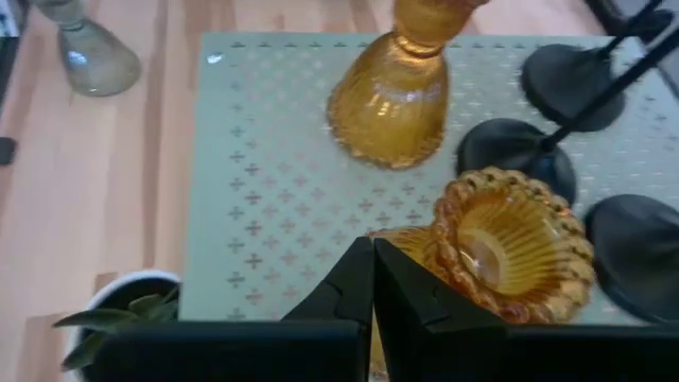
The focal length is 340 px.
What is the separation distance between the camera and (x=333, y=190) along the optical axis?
0.578ft

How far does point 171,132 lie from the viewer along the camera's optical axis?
333 millimetres

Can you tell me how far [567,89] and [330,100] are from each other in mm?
141

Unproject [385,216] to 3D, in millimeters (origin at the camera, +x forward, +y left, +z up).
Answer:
(173, -22, -12)

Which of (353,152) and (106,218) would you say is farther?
(106,218)

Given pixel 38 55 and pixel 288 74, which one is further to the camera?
pixel 38 55

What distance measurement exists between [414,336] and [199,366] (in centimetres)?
3.9

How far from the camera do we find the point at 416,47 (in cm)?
14.1

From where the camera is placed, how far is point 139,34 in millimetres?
381

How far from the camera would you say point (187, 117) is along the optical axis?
13.47 inches

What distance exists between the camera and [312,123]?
19.2 cm

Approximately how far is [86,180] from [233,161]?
0.213 meters

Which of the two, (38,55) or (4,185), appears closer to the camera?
(4,185)

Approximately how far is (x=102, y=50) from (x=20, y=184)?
14.1 centimetres

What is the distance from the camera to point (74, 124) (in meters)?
0.325

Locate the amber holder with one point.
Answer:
(408, 243)

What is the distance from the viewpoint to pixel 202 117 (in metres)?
0.186

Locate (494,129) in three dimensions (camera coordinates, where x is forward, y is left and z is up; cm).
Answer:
(18.9, -8.4, 3.5)
